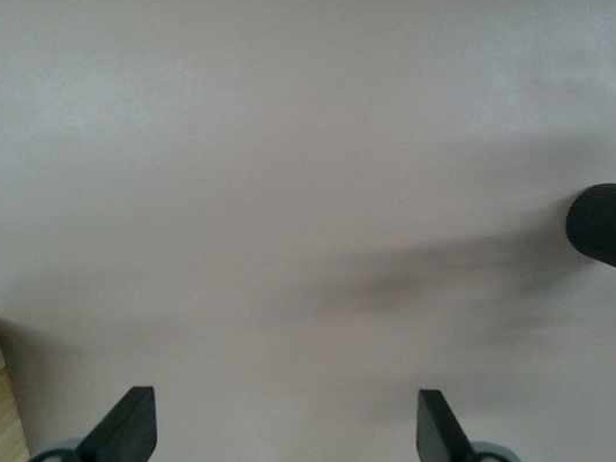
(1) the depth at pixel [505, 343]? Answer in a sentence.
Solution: Along the camera's viewing axis, pixel [505, 343] is 59.6 cm out.
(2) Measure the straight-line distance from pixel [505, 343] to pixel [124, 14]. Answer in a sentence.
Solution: Pixel [124, 14] lies at a distance from pixel [505, 343] of about 63.6 cm.
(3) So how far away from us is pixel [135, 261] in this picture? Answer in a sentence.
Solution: Pixel [135, 261] appears at a camera distance of 58.2 cm.
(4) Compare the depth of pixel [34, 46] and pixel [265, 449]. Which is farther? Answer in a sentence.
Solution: Of pixel [34, 46] and pixel [265, 449], the more remote from the camera is pixel [265, 449].
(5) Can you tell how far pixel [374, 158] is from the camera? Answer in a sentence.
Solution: Seen from the camera, pixel [374, 158] lies at a depth of 55.4 cm.
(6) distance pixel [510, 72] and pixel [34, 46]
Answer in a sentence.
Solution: The Euclidean distance from pixel [510, 72] to pixel [34, 46] measures 57.1 cm.
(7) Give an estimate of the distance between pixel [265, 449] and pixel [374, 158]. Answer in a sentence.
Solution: The 3D distance between pixel [265, 449] and pixel [374, 158] comes to 43.1 cm.
